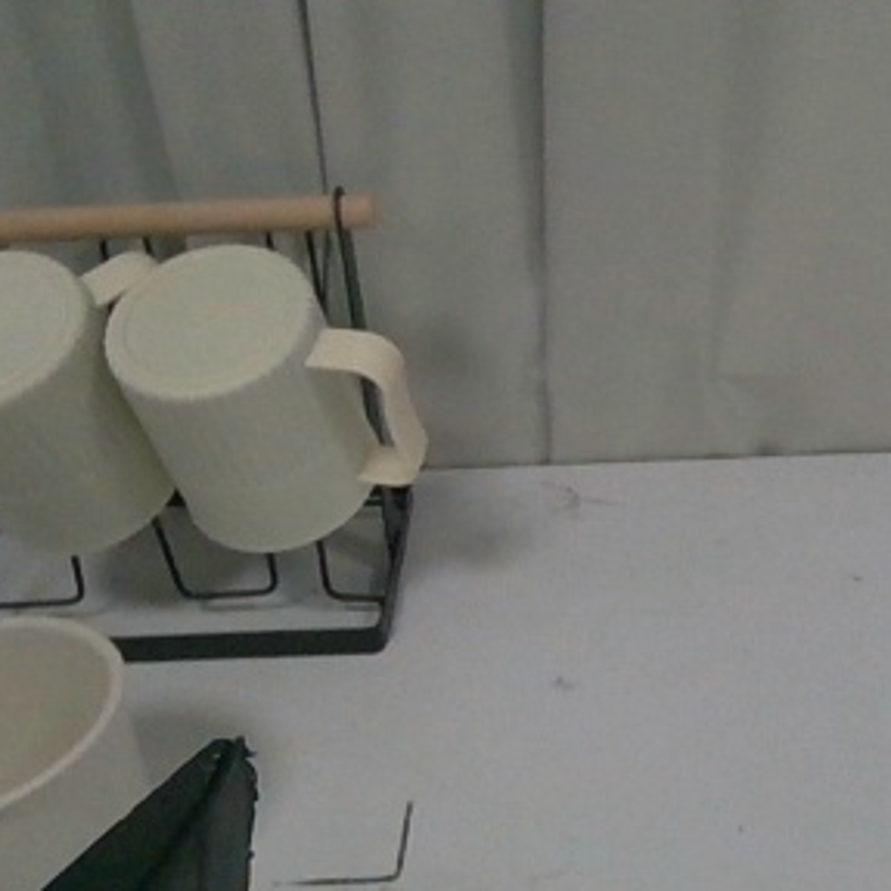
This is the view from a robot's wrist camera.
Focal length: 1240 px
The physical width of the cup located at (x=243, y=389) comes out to 9 centimeters.
